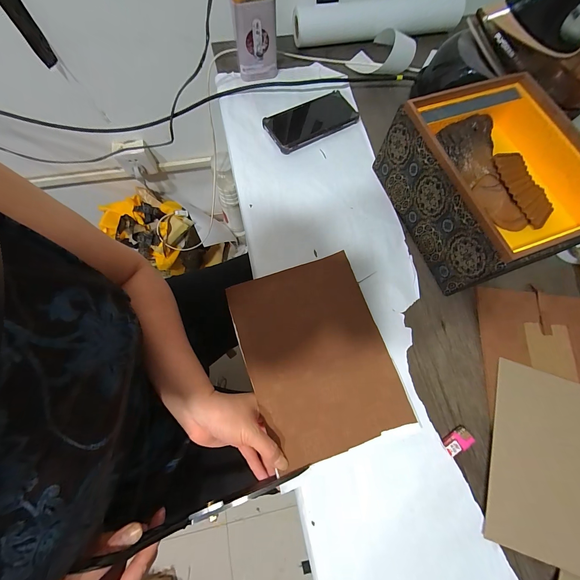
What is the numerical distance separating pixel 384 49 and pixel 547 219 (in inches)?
17.89

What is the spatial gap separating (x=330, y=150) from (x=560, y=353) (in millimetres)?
474

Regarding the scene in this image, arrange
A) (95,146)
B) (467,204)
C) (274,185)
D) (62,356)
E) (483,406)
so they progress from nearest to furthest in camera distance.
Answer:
(62,356)
(467,204)
(483,406)
(274,185)
(95,146)

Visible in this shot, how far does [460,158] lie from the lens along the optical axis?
1.226 ft

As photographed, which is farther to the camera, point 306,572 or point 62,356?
point 306,572

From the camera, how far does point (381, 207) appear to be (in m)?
0.437

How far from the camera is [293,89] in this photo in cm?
50.7

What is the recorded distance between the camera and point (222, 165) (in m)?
0.770

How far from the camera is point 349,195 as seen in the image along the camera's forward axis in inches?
17.48

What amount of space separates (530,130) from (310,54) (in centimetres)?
42.5

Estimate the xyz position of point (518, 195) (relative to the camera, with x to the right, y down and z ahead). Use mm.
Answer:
(304, -125, 346)

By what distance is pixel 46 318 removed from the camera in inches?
7.85

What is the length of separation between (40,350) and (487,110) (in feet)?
1.941

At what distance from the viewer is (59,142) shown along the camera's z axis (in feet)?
2.259

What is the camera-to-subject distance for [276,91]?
507 mm

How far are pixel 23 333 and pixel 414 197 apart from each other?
0.457 m

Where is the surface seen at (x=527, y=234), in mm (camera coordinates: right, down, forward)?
(323, -76, 354)

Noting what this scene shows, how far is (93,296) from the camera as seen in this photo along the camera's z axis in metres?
0.241

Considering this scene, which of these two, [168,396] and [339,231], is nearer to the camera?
[168,396]

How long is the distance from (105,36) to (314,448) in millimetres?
831

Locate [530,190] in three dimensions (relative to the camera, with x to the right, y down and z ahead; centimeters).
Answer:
(32.6, -13.4, 35.3)

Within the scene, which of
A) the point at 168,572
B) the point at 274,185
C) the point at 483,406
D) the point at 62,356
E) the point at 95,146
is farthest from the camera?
the point at 168,572

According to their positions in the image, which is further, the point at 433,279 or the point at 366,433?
the point at 433,279
